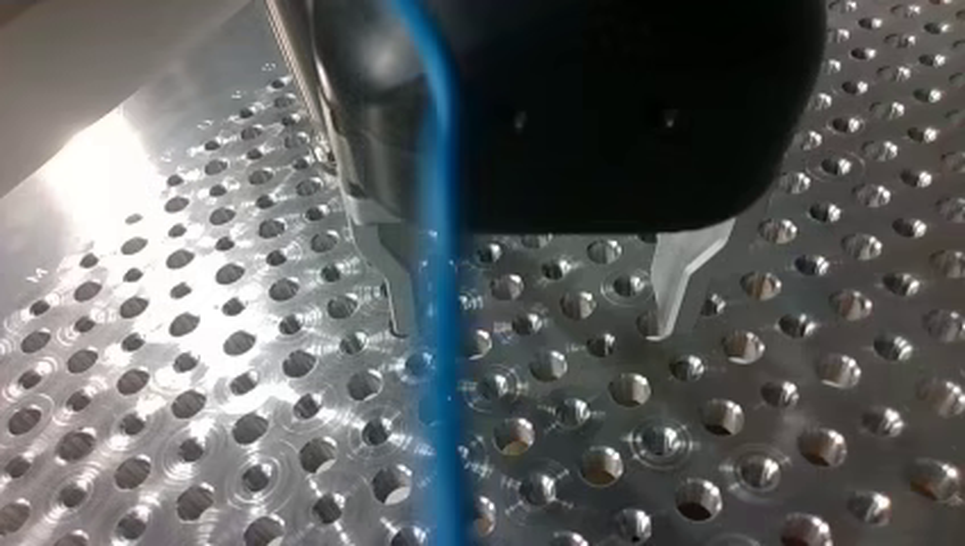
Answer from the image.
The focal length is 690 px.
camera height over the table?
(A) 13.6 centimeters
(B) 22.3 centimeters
(A)
